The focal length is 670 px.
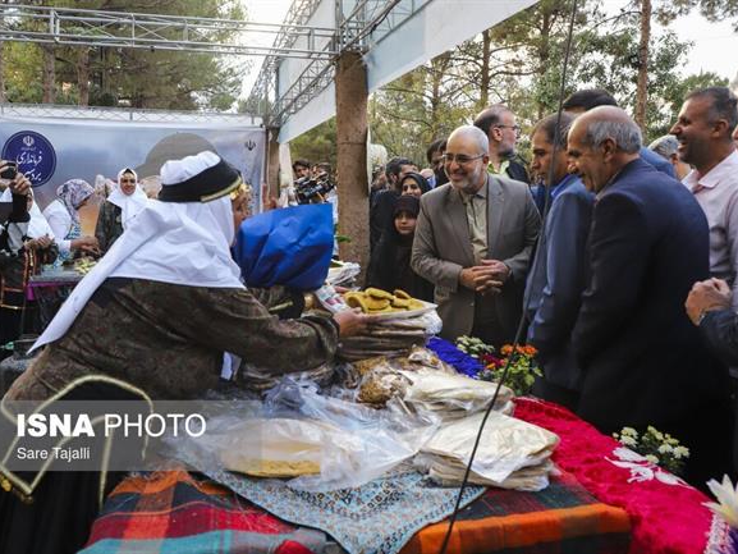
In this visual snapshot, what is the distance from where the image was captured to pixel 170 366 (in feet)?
6.11

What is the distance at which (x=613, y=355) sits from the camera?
86.1 inches

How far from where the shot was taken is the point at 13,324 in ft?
17.4

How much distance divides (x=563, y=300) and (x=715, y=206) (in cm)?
68

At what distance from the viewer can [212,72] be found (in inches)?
888

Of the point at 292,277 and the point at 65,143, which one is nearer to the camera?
the point at 292,277

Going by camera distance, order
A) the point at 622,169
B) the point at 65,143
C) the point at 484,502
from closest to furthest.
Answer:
the point at 484,502 → the point at 622,169 → the point at 65,143

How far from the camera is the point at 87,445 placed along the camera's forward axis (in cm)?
184

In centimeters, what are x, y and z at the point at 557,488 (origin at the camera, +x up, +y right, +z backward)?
(-53, 47, -165)

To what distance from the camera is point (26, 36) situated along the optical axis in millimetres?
9713

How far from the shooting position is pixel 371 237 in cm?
712

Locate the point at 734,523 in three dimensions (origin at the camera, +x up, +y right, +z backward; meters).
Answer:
(-0.35, 0.52, -0.93)

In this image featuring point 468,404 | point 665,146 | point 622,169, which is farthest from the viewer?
point 665,146

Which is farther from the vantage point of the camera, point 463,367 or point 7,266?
point 7,266

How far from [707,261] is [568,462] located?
0.91m

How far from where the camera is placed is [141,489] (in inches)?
66.7

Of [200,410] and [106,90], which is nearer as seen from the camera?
[200,410]

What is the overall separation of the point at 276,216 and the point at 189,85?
22.3 metres

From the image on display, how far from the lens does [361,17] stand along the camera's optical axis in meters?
7.38

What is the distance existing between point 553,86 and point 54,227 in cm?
929

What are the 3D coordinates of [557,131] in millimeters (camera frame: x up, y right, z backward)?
(267, 345, -1211)

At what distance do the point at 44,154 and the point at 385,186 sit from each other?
20.8 ft

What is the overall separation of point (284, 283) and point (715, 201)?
162cm
